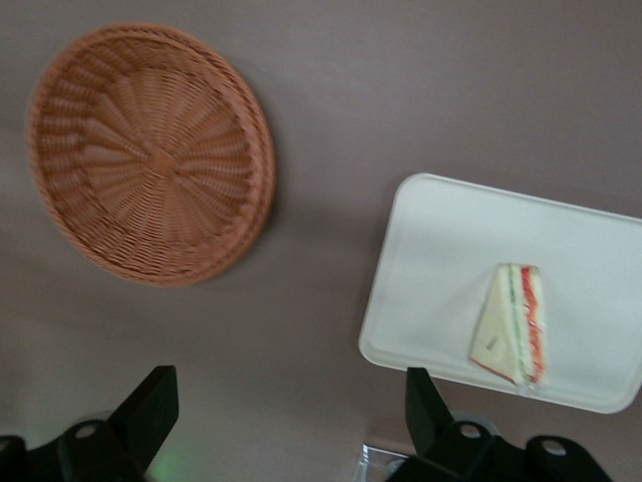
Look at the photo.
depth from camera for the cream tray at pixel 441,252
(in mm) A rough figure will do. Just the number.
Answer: 496
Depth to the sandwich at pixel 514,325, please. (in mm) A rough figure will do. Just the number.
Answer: 452
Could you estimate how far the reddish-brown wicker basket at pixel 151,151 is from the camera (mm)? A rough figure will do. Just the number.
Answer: 476
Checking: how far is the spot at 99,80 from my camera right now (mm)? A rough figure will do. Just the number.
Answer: 451
